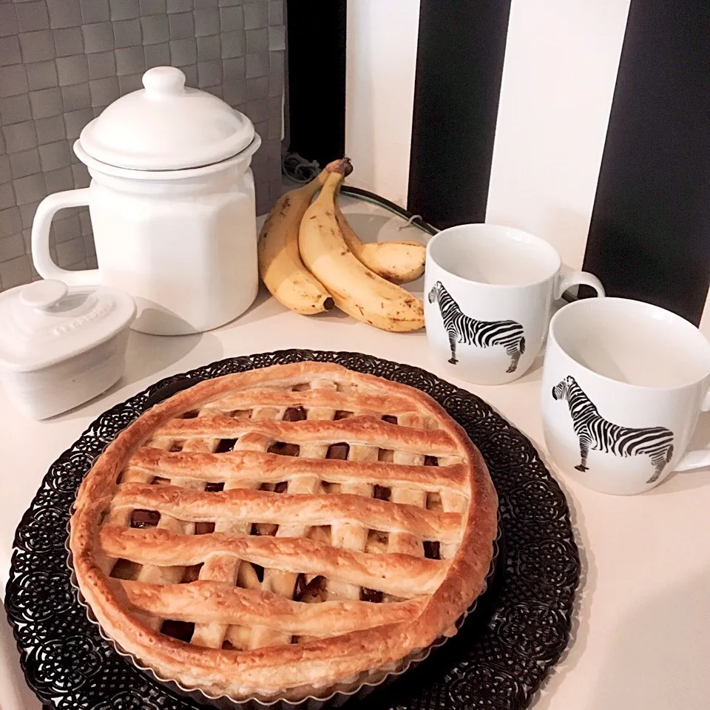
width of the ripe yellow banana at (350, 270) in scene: 0.031 m
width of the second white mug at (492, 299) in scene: 0.106 m
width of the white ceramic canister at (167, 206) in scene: 0.147 m
